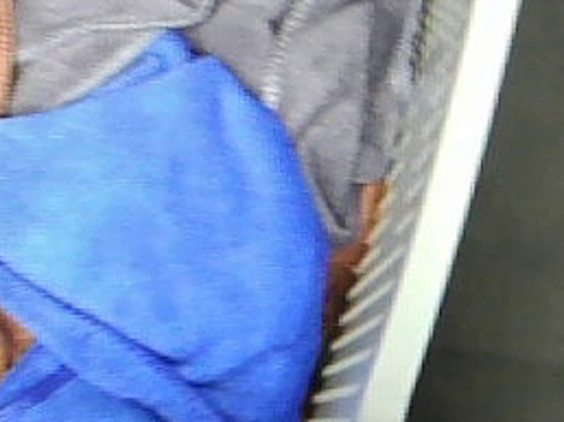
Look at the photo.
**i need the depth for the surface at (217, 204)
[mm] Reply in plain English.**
Approximately 386 mm.

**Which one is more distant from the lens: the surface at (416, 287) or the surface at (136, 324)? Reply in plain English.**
Farther: the surface at (136, 324)

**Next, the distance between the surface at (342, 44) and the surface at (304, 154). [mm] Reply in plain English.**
I get 42 mm.

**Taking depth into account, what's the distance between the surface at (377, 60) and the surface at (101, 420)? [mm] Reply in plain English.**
Best guess: 163 mm.

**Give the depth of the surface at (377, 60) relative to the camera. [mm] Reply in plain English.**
That's 402 mm.

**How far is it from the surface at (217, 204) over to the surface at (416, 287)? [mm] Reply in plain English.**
Best guess: 119 mm.

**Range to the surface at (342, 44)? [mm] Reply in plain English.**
Approximately 401 mm.

